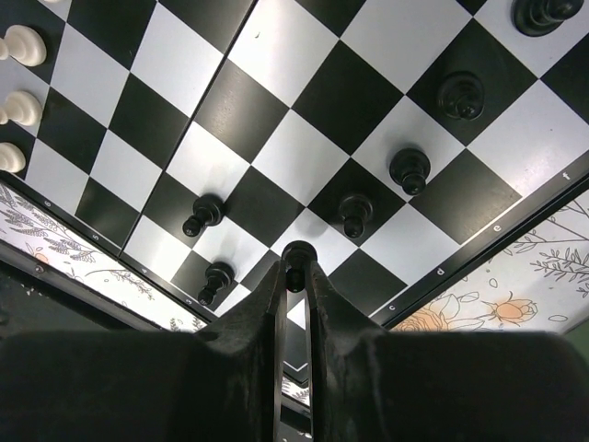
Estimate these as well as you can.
So how far away from us is the spot at pixel (x=53, y=176) in this picture? No need to be exact.
Answer: 0.19 m.
how far is the spot at pixel (x=523, y=36) from the spot at pixel (x=322, y=99) in real life
No need to be exact.
Answer: 0.07 m.
Distance of the spot at pixel (x=567, y=338) from the lens? No need to be exact.
Answer: 0.18 m.
Range to the spot at pixel (x=254, y=410)? No need to be exact.
Answer: 0.06 m.
depth from camera for the spot at pixel (x=317, y=309)
No need to be exact.
Answer: 0.10 m.
Going by depth from the camera, is the spot at pixel (x=99, y=320) the nearer one relative to the spot at pixel (x=523, y=36)? (Y/N)
Answer: N.
Find the distance between the spot at pixel (x=322, y=99) and the camera. No need to be exact.
Answer: 0.14 m.
